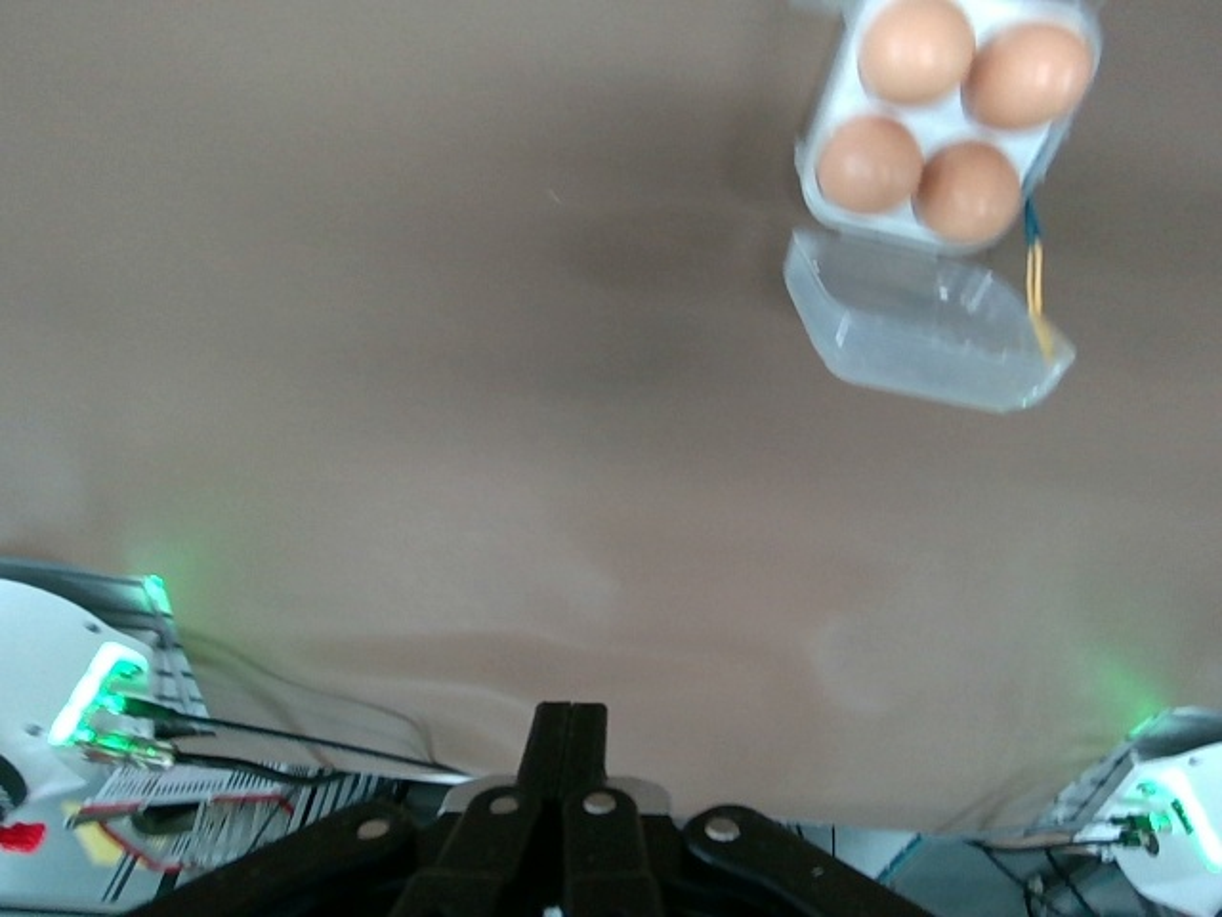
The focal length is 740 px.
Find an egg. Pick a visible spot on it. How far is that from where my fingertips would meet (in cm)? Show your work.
Where the fingertips would meet: pixel (570, 746), depth ≈ 16.4 cm
Egg: pixel (919, 46), depth ≈ 28.0 cm
Ahead = object depth − fingertip depth = 28.0 − 16.4 = 11.6 cm
Right of the fingertips ≈ 12.6 cm
Down from the fingertips ≈ -22.3 cm
Straight-line distance = √(ahead² + right² + down²) = √(11.6² + 12.6² + (-22.3)²) = 28.1 cm
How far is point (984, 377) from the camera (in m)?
0.275
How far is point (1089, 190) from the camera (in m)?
0.357
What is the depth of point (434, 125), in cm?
34.4
